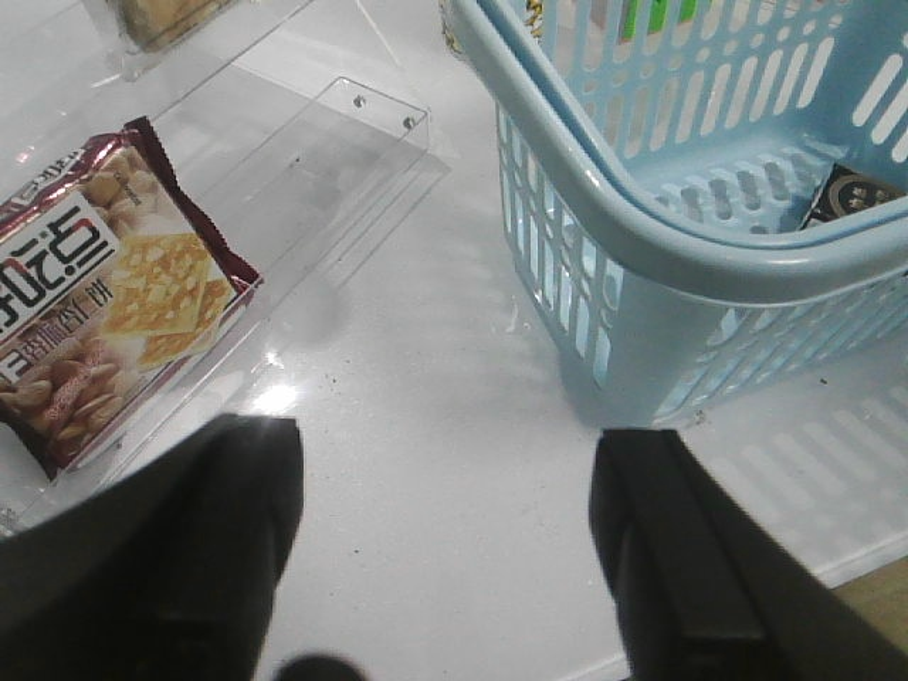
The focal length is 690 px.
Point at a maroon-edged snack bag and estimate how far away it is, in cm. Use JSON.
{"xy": [121, 280], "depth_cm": 34.3}
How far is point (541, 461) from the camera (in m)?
0.37
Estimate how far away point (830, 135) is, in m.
0.49
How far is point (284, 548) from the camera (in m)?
0.11
